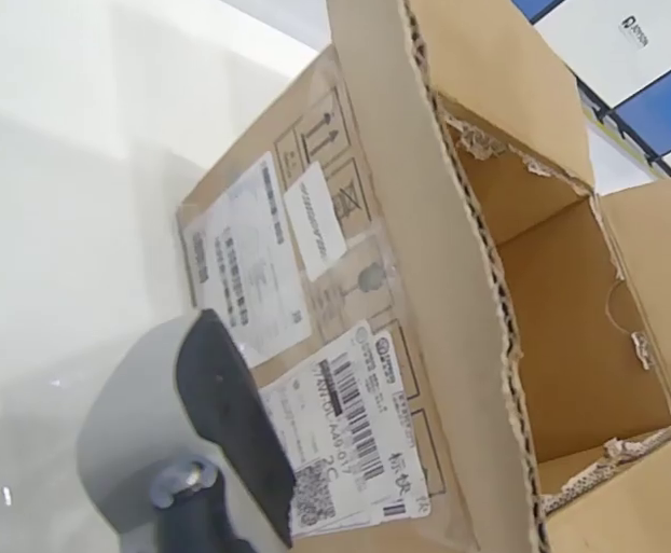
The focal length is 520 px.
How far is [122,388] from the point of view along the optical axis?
0.099 m

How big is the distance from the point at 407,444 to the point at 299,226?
11.7cm

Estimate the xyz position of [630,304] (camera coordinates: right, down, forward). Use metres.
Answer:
(0.256, 0.022, 0.410)

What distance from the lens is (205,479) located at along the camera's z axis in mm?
86

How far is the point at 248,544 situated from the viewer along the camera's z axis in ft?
0.269

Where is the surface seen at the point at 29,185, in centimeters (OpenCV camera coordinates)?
(-15.3, -4.5, 31.4)

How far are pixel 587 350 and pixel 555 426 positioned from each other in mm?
80

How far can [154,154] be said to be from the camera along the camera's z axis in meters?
0.369

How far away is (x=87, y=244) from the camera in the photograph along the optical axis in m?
0.319

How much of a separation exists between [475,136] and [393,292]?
163 millimetres

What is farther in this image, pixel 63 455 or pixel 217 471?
pixel 63 455

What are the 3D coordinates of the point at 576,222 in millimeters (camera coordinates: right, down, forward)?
(222, -54, 454)

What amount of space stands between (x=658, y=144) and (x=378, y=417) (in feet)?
16.245

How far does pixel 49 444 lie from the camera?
0.264 m

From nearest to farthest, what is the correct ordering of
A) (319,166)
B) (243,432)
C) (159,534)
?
1. (159,534)
2. (243,432)
3. (319,166)

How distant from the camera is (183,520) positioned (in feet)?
0.264

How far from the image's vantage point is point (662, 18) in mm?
2922

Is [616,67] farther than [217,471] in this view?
Yes

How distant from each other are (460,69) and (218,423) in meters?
0.278

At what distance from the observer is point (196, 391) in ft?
0.323

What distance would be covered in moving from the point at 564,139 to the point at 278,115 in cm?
25.2

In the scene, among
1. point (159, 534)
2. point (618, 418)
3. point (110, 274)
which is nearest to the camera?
point (159, 534)
